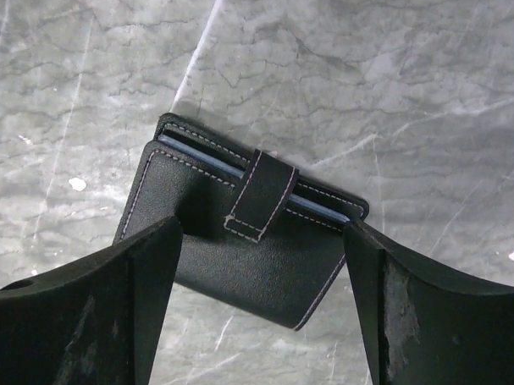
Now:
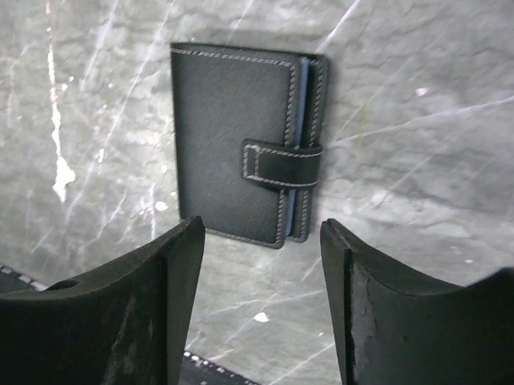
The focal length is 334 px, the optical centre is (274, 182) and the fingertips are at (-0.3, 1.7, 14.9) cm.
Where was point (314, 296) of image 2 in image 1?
[233, 361]
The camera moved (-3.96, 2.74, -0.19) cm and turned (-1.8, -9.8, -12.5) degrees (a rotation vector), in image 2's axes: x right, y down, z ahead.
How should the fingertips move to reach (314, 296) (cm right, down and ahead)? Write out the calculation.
Match in image 1: (233, 361)
Lens distortion: small
Corrected for the turn = (233, 361) rotated by (1.8, 9.8, 12.5) degrees = (255, 339)
Parallax in x = 255 - 314 = -59 px
Pixels from centre = 255 - 274 = -19 px
Depth = (focal length × move right - pixels from centre × move ahead) / parallax = (334 × (-3.96) - (-19) × (-0.19)) / (-59) = (-1322.64 - 3.61) / (-59) = -1326.25 / (-59) = 22.5 cm
Right of the camera = (x - centre x) × depth / focal length = (314 - 274) × 22.5 / 334 = 2.7 cm
Down from the camera = (y - centre y) × depth / focal length = (296 - 182) × 22.5 / 334 = 7.7 cm
From the fingertips = (right, down, depth) - fingertips = (2.7, 7.7, 22.5) - (-0.3, 1.7, 14.9) = (3.0, 6.0, 7.6) cm
Would the fingertips close on that exact spot? no
